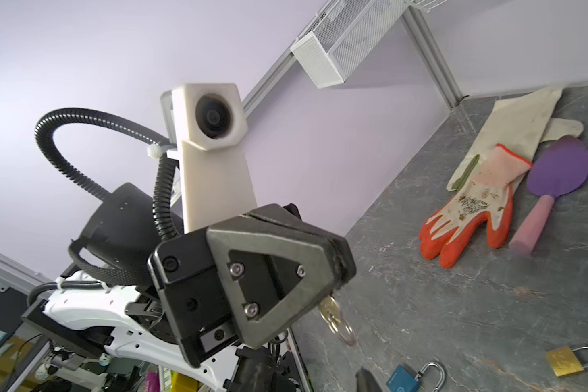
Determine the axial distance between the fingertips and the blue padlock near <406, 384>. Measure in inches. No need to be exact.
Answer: 7 inches.
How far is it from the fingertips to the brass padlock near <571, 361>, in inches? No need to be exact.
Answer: 13 inches.
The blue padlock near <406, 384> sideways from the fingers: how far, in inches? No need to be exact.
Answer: 6 inches to the right.
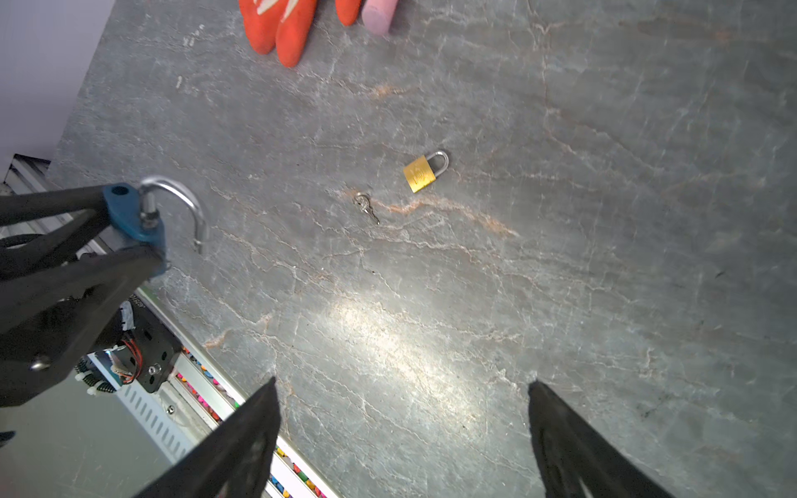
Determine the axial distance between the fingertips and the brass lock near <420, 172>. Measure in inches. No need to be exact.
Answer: 8 inches.
